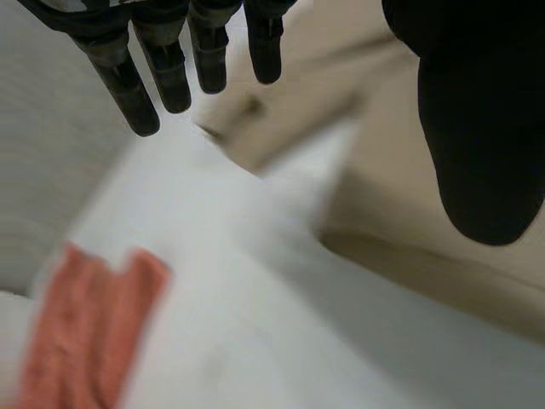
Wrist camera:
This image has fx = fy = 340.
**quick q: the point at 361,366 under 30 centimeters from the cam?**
yes

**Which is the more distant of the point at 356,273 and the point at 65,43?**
the point at 65,43

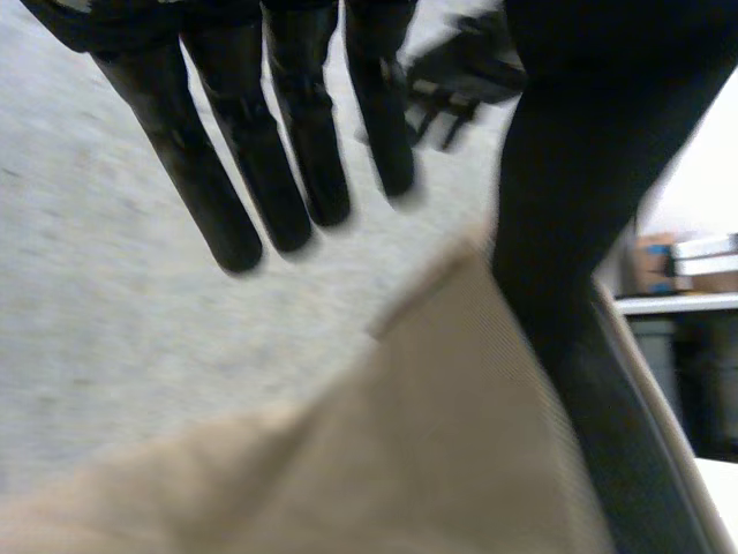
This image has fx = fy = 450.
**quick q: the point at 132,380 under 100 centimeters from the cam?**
yes

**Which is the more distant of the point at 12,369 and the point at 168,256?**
the point at 168,256

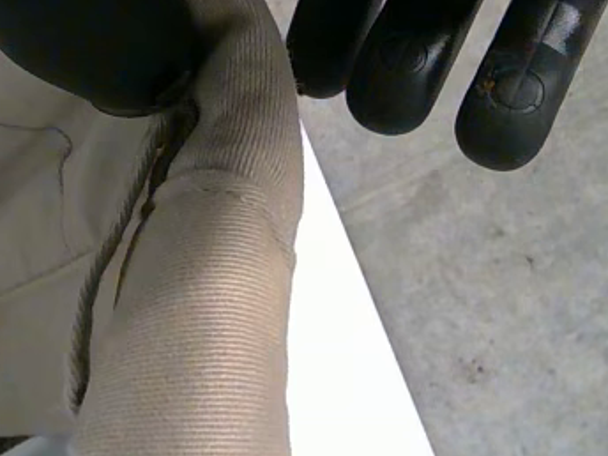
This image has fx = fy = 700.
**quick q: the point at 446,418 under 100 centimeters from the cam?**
yes

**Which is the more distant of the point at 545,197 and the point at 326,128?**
the point at 326,128

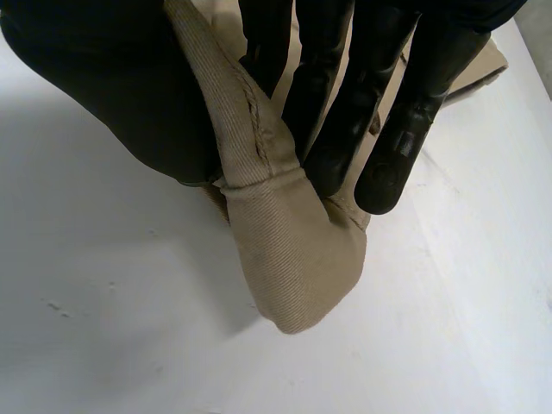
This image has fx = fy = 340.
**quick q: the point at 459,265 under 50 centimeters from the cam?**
yes

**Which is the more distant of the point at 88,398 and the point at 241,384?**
the point at 241,384

